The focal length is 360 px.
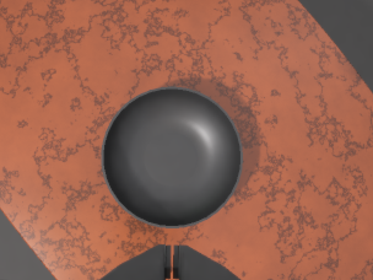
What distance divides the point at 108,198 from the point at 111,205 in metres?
0.010

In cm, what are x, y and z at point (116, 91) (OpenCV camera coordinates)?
(-9.5, -6.6, 48.1)

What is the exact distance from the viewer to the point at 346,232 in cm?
48.9

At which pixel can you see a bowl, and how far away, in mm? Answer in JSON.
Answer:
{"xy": [172, 157], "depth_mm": 474}

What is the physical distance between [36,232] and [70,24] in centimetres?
29.5

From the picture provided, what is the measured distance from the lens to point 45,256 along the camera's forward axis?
17.59 inches

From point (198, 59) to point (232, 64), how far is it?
0.160 feet

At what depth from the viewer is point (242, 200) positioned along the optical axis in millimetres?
480

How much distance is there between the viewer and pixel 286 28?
0.516 meters

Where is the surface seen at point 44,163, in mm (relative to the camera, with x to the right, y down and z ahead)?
(-190, 30, 461)

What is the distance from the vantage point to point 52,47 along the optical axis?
1.577ft

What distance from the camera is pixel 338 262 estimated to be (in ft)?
1.583

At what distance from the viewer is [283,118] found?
49.9cm

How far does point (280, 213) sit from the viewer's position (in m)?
0.483
